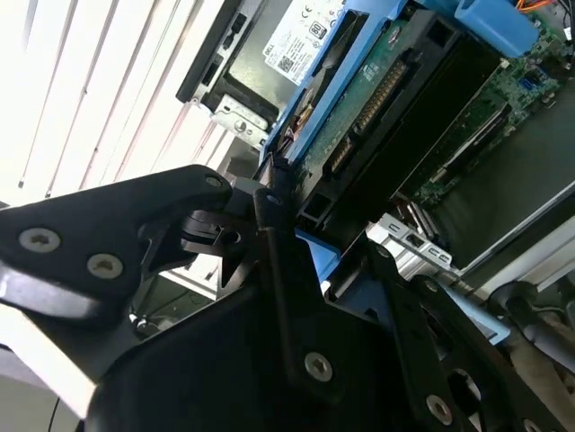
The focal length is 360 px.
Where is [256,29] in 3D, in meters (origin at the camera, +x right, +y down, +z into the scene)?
(-0.022, -0.141, 0.271)

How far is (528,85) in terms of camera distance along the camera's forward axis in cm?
41.4

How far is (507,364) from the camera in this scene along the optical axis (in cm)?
9.6

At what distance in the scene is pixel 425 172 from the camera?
42.2 cm

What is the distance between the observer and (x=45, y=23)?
1.370 feet

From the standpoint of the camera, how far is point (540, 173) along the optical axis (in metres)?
0.372

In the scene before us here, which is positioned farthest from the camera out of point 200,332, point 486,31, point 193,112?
point 193,112

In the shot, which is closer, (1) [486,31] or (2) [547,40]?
(1) [486,31]

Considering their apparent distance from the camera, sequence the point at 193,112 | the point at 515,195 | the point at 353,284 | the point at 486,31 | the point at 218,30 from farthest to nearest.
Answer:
the point at 193,112
the point at 515,195
the point at 218,30
the point at 353,284
the point at 486,31

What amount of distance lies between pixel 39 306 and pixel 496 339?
2.450 ft

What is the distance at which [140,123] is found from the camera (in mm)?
479

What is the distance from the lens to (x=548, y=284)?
2.008 ft

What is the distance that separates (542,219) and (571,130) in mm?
114

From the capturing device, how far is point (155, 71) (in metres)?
0.443

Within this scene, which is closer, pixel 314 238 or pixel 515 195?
pixel 314 238

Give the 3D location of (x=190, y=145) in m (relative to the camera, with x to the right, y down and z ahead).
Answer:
(-0.131, -0.095, 0.494)

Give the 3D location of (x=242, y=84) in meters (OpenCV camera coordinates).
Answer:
(-0.036, -0.108, 0.294)

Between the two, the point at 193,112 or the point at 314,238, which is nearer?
the point at 314,238

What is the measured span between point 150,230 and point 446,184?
47.8 cm

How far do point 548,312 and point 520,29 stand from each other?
74.3 centimetres

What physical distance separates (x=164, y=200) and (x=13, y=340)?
0.043 m

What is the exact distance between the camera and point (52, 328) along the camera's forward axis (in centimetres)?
6.2

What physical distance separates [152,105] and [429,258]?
387 mm
